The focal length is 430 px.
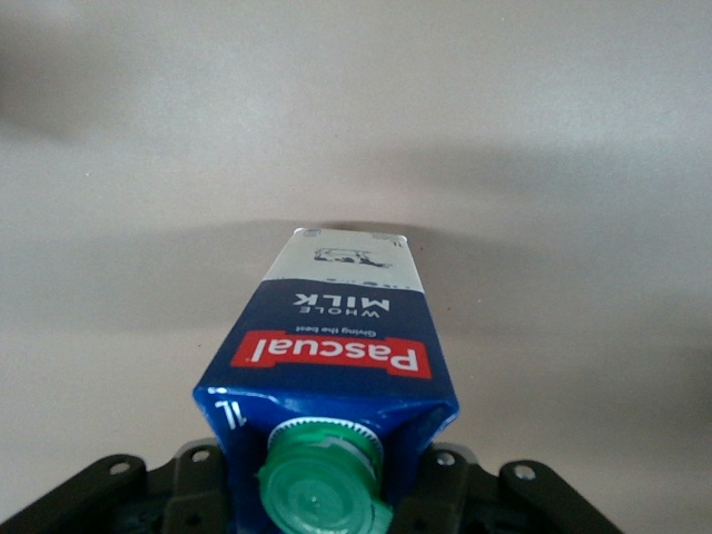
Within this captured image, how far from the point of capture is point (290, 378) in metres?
0.12

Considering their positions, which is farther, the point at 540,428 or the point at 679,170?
the point at 540,428

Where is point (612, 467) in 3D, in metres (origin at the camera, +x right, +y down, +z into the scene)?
(0.248, 0.193, 0.420)

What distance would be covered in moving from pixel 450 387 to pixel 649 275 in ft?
1.07

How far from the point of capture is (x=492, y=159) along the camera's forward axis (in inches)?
13.03

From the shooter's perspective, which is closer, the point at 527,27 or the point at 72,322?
the point at 527,27

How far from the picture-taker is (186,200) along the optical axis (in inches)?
13.28

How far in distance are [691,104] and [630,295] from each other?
0.15 meters

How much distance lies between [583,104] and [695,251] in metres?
0.16

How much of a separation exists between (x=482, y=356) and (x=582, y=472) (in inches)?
6.69

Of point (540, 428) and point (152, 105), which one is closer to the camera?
point (152, 105)

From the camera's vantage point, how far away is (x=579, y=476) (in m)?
0.42

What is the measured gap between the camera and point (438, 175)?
1.096ft

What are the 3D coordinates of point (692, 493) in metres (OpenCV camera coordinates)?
(0.333, 0.222, 0.429)

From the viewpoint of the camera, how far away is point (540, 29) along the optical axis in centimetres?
30.4

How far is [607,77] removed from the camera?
12.37 inches

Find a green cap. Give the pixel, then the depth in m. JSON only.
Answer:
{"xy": [322, 491], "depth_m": 0.107}

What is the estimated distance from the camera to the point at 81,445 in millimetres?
405
